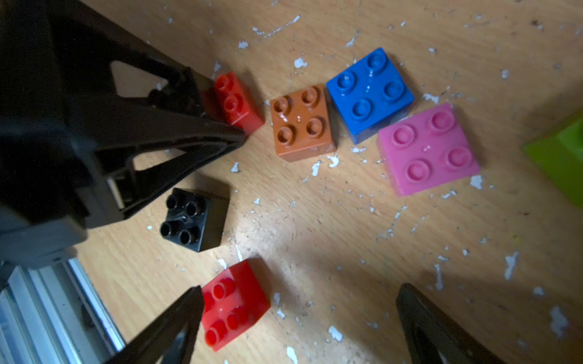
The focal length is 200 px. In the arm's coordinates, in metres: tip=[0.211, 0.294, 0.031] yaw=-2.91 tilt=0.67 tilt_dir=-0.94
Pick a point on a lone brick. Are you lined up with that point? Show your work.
Lone brick: pixel (195, 220)
Where the gripper would land, going straight down: (308, 279)
Gap right in the picture ≈ -0.068 m
Gap up in the picture ≈ 0.031 m
Picture right, in the arm's axes = (cos(yaw), sin(yaw)) = (cos(-2.91), sin(-2.91)) = (-0.973, -0.230)
Picture up, in the arm's axes = (-sin(yaw), cos(yaw)) = (0.230, -0.973)
Move = gap right × picture right + gap up × picture up = -0.068 × (-0.973, -0.230) + 0.031 × (0.230, -0.973) = (0.073, -0.015) m
Goal = tip + move = (0.211, 0.294) + (0.073, -0.015) = (0.284, 0.279) m
Length of the move = √(0.073² + (-0.015)²) = 0.075 m
Lined up (within 0.02 m)? 0.075 ≥ 0.02, so no
